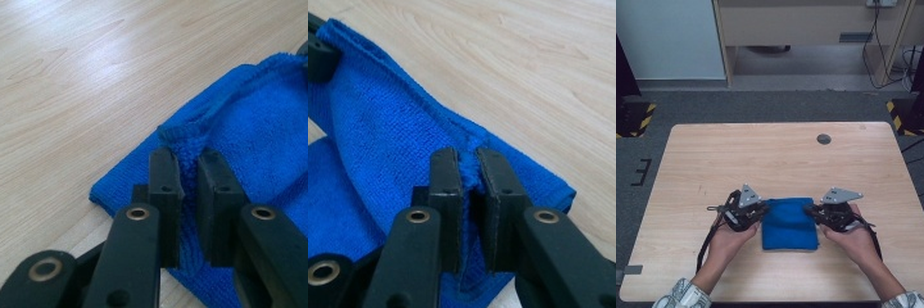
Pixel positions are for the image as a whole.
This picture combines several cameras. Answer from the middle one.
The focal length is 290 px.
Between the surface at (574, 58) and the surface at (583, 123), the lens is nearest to the surface at (583, 123).
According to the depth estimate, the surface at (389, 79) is 13.2 cm from the camera.
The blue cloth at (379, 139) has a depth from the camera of 11.7 cm.
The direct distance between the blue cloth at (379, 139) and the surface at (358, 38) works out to 5.6 cm.
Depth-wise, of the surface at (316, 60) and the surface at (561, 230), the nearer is the surface at (561, 230).
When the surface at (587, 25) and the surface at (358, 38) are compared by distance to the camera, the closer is the surface at (358, 38).
